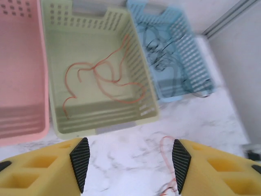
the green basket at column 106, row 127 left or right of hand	left
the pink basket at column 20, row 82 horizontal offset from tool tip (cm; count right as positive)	-22.9
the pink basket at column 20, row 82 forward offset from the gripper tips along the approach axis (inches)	8.8
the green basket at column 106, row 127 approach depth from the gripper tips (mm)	155
